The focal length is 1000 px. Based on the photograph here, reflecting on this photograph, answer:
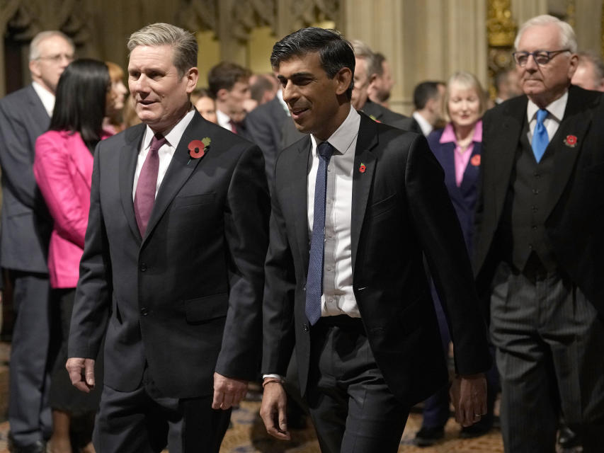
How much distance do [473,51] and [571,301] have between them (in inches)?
207

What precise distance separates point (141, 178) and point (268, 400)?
74 centimetres

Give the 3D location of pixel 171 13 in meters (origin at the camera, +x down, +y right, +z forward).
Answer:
(-2.04, -1.25, 9.59)

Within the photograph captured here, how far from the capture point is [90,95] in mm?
4349

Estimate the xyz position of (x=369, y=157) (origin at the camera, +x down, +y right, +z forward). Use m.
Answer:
(-0.18, 0.18, 2.63)

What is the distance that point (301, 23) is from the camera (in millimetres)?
8946

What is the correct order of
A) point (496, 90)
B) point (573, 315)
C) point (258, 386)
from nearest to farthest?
point (573, 315) < point (258, 386) < point (496, 90)

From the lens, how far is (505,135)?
373cm

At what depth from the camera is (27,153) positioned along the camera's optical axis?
4842 mm

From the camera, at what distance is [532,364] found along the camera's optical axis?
3661 millimetres

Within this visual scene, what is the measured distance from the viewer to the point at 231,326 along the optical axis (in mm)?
2756

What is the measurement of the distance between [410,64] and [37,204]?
4343mm

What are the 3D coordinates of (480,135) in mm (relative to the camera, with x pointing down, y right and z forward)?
(-477, 936, 5269)

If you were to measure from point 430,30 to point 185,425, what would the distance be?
20.2 ft

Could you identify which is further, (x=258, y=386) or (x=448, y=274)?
(x=258, y=386)

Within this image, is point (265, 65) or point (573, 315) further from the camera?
point (265, 65)

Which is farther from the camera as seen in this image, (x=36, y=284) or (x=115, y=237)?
(x=36, y=284)

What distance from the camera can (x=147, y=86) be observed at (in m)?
2.81

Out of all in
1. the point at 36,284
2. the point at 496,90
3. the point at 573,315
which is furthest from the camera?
the point at 496,90

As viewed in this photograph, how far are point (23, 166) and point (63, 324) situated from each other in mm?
805

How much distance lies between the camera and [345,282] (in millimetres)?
2626

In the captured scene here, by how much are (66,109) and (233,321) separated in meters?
1.97

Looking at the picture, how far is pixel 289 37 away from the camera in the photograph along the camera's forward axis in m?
2.58
